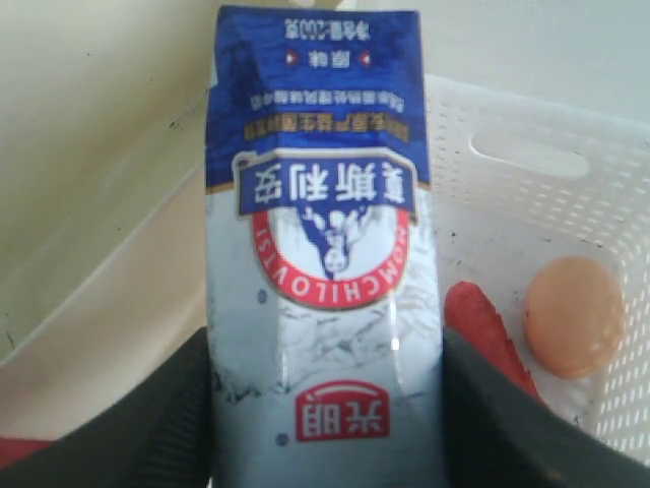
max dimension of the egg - 5.5 cm
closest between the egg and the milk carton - the milk carton
